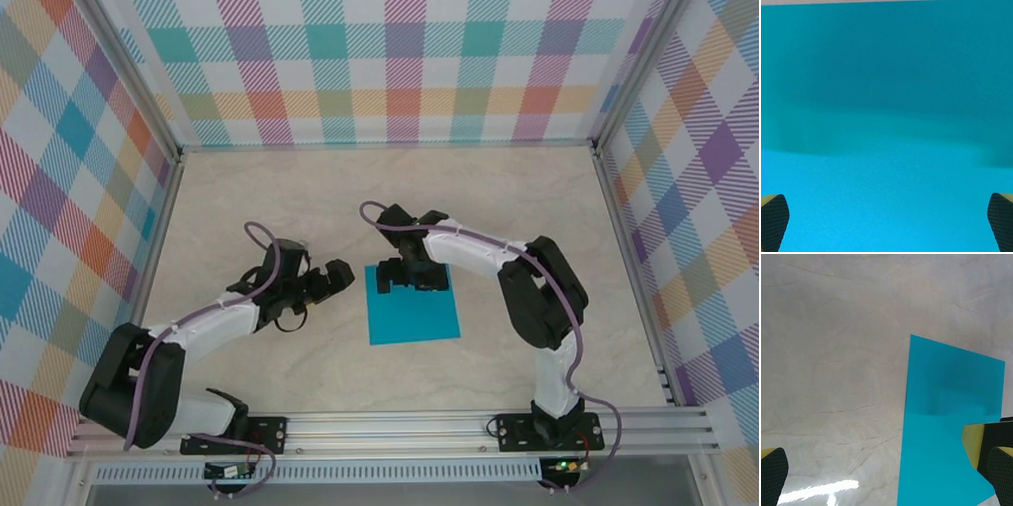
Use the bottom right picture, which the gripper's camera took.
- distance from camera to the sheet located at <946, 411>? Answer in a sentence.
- I'd estimate 218 millimetres.
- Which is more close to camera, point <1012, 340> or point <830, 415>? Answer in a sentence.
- Point <830, 415> is closer.
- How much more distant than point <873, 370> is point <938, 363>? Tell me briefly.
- by 48 millimetres
